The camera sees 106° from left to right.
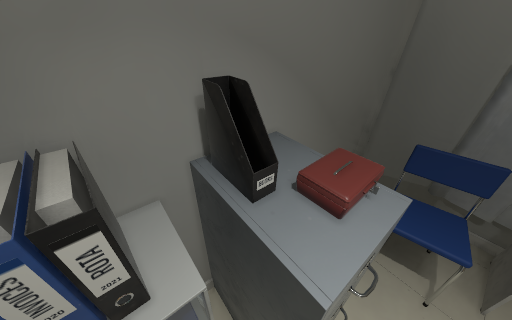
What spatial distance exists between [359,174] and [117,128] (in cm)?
71.7

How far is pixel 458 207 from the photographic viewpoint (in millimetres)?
1626

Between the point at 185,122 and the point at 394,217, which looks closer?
the point at 394,217

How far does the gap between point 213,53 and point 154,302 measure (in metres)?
0.715

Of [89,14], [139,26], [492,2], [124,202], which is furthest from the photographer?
[492,2]

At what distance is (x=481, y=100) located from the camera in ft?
4.387

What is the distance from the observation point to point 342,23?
0.964 meters

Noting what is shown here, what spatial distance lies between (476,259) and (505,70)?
137.1 centimetres

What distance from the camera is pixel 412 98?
162.4cm

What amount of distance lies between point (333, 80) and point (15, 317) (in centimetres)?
136.2

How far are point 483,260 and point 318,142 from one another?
5.275 ft

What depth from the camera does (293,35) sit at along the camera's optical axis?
806mm

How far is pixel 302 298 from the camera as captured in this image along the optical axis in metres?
0.420

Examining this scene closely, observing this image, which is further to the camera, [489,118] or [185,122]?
[489,118]

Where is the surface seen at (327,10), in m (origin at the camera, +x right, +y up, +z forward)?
(0.316, 0.660, 0.863)

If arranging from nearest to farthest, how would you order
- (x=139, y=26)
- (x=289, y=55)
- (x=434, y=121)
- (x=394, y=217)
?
(x=139, y=26), (x=394, y=217), (x=289, y=55), (x=434, y=121)

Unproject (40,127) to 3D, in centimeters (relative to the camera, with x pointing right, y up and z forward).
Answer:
(-50.5, 7.6, 45.9)

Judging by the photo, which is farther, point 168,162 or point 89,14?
point 168,162

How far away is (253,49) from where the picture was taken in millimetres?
719

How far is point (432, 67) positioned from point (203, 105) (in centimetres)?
177.4

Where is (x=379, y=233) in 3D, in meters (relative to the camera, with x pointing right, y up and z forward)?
(0.322, -0.191, 0.509)

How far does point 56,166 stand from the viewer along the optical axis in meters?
0.403

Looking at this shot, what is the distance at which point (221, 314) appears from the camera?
3.863 feet
